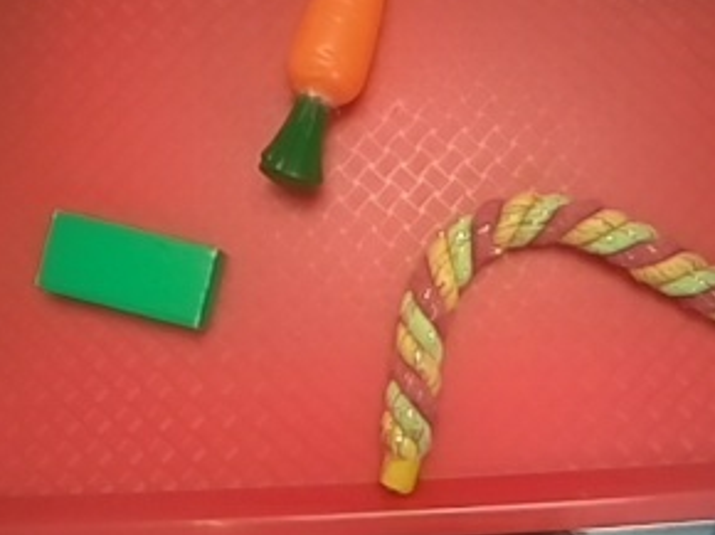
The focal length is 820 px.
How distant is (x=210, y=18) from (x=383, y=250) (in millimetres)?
111

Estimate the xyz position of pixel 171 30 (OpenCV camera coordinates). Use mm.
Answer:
(-71, -90, 316)

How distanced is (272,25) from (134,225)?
3.59 inches

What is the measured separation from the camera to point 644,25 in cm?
30.6

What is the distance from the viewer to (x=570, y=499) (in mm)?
267

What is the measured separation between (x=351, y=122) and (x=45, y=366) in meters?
0.143

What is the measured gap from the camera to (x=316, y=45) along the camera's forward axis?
0.296m

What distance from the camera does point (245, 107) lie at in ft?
1.018

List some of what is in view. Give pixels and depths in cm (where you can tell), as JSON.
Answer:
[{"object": "green block", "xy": [129, 269], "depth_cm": 29.5}, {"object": "toy carrot", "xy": [339, 18], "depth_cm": 29.8}, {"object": "braided rope", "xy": [605, 235]}]

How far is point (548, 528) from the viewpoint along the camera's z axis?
0.268 meters

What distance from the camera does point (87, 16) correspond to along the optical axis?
31.9 centimetres

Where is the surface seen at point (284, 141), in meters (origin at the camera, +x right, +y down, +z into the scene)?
(-0.026, -0.044, 0.292)

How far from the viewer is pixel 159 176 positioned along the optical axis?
308mm

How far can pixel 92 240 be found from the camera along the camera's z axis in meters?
0.297

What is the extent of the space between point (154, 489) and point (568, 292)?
0.543 feet
